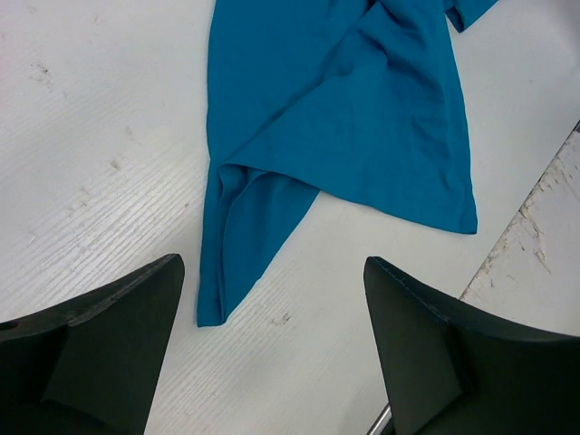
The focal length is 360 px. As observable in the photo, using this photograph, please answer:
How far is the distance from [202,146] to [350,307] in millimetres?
200

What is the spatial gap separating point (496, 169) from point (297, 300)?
291 millimetres

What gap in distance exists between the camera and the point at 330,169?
32.4cm

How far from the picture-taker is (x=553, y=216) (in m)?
0.44

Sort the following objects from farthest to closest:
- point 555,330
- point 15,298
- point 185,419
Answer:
point 555,330
point 185,419
point 15,298

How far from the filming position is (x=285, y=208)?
0.31 m

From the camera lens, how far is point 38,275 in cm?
25.4

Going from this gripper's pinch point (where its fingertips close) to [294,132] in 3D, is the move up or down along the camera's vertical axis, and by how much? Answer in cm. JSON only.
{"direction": "up", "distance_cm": 9.4}

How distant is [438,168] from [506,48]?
0.670 feet

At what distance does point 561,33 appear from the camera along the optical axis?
48.1cm

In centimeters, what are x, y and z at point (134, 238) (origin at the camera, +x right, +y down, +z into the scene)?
(-11.9, 1.2, 27.8)

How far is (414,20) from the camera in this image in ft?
1.10

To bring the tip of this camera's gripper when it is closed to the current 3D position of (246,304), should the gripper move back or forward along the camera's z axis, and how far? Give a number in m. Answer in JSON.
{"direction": "forward", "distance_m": 0.155}

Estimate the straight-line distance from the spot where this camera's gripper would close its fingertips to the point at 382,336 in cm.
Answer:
5.2

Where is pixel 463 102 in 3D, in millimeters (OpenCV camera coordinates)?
(199, -136, 394)

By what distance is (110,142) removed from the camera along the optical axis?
277mm

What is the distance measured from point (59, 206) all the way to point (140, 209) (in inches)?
2.25

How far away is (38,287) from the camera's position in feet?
0.83

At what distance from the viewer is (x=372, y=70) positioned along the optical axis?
33.1 cm

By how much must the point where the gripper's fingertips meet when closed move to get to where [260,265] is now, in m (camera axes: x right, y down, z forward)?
(-0.016, 0.019, 0.150)

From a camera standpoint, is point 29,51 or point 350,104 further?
point 350,104

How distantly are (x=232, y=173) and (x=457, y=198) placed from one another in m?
0.25

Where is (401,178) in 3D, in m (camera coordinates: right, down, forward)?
(0.120, -0.047, 0.367)

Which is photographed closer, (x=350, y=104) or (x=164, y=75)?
(x=164, y=75)

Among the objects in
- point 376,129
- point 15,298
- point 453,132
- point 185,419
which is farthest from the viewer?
point 453,132

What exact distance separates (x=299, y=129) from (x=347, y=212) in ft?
0.31

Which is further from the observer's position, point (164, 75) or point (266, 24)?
point (266, 24)
